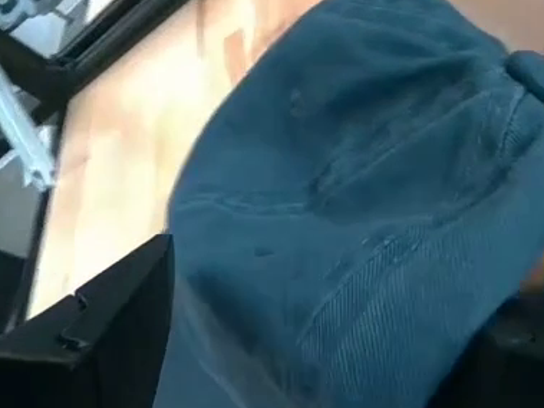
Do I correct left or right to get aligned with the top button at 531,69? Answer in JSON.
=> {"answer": "right"}
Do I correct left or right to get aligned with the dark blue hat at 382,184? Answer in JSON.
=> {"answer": "right"}
